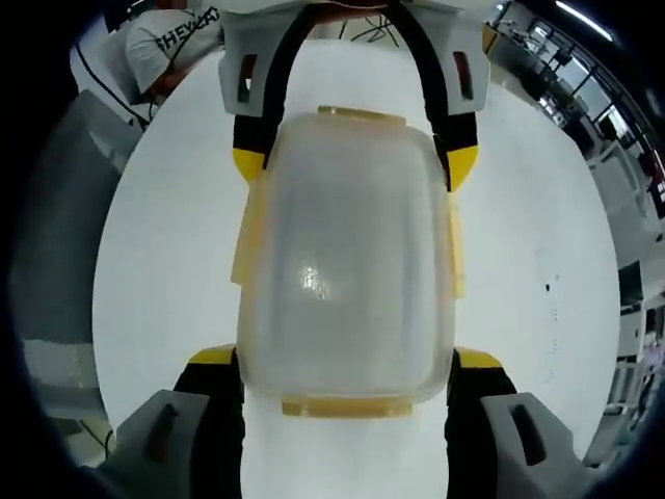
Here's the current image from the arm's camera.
[INFO] the point at (485, 250) camera depth: 193 millimetres.
[INFO] which farther the point at (244, 201) or the point at (373, 377): The point at (244, 201).
[INFO] distance camera to the point at (243, 268): 111 millimetres.
[INFO] sensor-to-point at (228, 305) distance: 159 millimetres.
[INFO] depth of the point at (284, 254): 118 millimetres.
[INFO] the point at (231, 227) distance from viewpoint: 176 millimetres.
